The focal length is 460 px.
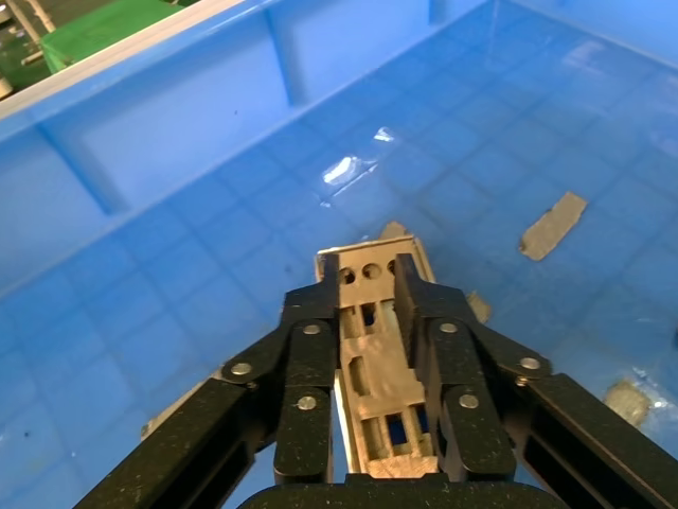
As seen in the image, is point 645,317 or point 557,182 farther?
point 557,182

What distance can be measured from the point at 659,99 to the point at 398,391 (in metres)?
0.241

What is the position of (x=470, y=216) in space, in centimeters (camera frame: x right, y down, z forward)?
(6.5, -1.9, 23.0)

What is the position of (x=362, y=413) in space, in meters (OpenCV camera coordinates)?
(0.008, 0.054, 0.157)

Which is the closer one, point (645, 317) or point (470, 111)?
point (645, 317)

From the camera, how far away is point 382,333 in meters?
0.174

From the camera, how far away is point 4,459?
0.179 m

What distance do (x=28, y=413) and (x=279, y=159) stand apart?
0.559 feet

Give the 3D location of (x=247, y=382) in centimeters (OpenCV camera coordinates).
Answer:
(-2.0, 2.8, 10.1)

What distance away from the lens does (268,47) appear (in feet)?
0.796

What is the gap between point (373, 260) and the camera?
19.1 centimetres

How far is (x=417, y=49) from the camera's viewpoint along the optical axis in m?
0.313

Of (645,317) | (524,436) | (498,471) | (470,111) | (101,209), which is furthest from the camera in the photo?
(470,111)

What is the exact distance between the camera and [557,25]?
0.316m

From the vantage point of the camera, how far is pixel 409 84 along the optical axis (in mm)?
293

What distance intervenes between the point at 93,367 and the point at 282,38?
0.187 metres

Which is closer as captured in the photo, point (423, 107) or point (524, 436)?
point (524, 436)

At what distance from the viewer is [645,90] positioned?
0.894 ft

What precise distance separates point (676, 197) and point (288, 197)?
19.4cm

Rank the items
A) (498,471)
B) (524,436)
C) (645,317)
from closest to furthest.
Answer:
1. (498,471)
2. (524,436)
3. (645,317)

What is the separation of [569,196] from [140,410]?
22.3 centimetres

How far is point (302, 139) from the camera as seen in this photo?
0.888 feet

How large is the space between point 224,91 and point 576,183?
0.619 feet
